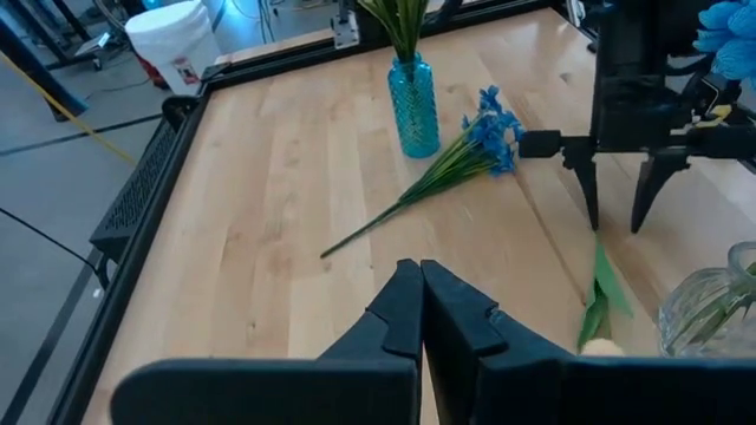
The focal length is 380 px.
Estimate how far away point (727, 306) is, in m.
0.254
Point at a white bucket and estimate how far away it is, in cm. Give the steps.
Position in the image: (169, 31)
Edge pixels: (147, 60), (214, 38)
Apparent size = √((214 − 147)² + (60 − 38)²) = 71 px
Real size ≈ 43.3 cm
Depth = focal length × real size ÷ apparent size = 380 × 43.3 ÷ 71 = 231.7 cm
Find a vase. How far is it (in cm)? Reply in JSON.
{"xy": [410, 74], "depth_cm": 46.4}
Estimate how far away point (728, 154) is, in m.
0.327
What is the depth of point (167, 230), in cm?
54.3
